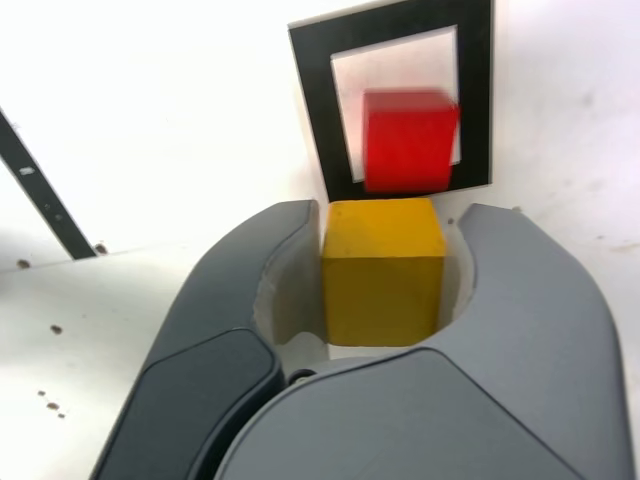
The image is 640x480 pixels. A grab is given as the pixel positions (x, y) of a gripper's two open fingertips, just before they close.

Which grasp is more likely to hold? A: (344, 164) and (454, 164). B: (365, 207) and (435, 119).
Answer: A

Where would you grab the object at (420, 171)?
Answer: [[341, 138], [460, 131]]

